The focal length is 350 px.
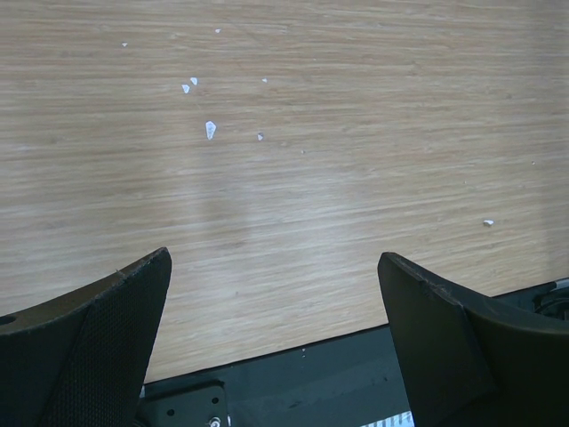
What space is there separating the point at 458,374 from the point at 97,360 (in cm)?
9.1

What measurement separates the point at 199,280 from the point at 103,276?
81 mm

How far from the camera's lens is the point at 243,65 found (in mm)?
324

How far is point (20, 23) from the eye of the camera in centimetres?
27.0

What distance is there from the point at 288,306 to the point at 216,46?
256 millimetres

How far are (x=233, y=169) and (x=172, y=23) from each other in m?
0.137

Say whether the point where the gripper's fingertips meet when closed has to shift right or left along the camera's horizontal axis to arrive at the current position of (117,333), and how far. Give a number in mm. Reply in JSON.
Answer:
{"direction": "left", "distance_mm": 44}

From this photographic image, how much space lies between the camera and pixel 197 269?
32.2 cm

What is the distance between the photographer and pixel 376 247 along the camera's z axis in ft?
1.244

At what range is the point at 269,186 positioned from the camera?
339 millimetres

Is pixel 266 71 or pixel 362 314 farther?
pixel 362 314

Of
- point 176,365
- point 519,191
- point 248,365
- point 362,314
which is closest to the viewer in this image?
point 176,365

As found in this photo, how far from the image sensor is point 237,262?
33.3 centimetres

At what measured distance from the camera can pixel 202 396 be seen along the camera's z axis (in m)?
0.325

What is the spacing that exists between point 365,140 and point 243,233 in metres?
0.162

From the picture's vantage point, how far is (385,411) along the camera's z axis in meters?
0.390

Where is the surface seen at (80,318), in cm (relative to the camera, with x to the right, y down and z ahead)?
(-4.8, 2.4, 8.0)

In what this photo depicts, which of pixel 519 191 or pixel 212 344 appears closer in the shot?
pixel 212 344

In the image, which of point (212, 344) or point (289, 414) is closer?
point (212, 344)

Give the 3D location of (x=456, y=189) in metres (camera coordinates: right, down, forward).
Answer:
(0.201, -0.031, 0.408)

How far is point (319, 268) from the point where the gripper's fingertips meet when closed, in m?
0.217

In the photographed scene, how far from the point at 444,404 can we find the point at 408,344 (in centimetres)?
2.5

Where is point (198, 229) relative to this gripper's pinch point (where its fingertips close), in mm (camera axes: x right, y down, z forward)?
(-76, -5, 171)

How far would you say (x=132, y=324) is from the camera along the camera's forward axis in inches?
4.30

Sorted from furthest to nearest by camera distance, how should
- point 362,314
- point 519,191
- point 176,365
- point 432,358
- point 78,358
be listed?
point 519,191, point 362,314, point 176,365, point 432,358, point 78,358

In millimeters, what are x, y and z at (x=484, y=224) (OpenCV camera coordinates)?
(243, 11, 424)

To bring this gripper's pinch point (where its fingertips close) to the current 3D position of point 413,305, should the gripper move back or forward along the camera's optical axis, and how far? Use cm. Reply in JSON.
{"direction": "back", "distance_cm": 3.6}
